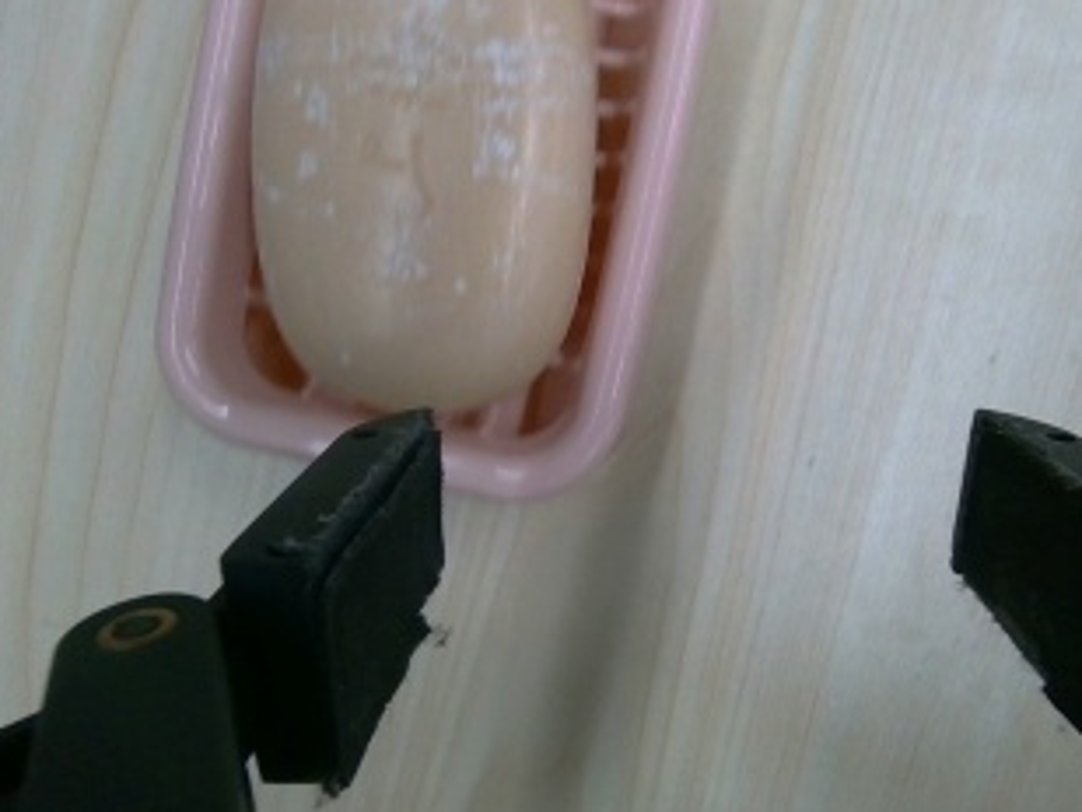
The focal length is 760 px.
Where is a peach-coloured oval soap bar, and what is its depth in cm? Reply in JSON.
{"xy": [425, 99], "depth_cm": 11.6}
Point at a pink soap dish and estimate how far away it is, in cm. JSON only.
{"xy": [526, 442], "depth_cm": 13.7}
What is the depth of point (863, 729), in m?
0.171
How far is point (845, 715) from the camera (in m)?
0.171
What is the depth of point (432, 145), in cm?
11.6
